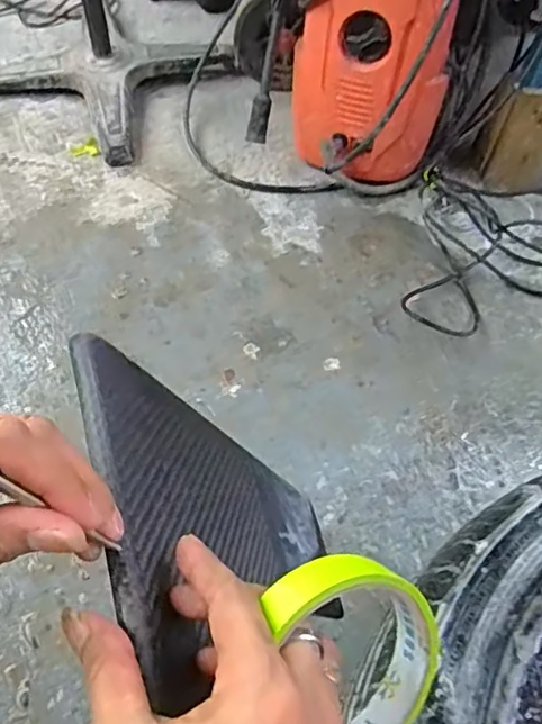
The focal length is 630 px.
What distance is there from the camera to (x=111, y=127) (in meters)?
1.146

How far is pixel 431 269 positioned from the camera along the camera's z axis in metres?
1.030

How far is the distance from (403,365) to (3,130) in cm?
86.8

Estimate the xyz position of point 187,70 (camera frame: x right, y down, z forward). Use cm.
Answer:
(-17.0, -58.8, 128.9)

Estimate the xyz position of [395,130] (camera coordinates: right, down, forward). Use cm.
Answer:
(19.8, -37.0, 103.5)

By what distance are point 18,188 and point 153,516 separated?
0.960 meters

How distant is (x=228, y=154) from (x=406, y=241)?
1.211 ft

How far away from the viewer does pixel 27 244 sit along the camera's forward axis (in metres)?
1.003

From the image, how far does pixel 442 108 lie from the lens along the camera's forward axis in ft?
3.635

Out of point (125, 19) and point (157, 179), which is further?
point (125, 19)

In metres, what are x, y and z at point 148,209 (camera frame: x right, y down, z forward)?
(-0.207, -0.257, 1.071)

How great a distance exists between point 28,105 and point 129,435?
1.142 meters

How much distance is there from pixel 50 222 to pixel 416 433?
0.671m

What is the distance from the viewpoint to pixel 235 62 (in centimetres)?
123.5

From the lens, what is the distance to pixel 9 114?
1214mm

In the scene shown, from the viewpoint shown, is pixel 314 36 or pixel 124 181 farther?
pixel 124 181

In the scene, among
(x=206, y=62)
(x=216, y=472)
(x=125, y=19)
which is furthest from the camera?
(x=125, y=19)

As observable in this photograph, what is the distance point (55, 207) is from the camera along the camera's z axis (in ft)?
3.490

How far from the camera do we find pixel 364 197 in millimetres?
1131

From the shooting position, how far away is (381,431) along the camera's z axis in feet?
2.773

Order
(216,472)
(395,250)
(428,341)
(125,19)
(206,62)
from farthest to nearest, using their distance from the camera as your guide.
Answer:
(125,19), (206,62), (395,250), (428,341), (216,472)

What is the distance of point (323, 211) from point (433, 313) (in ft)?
0.912
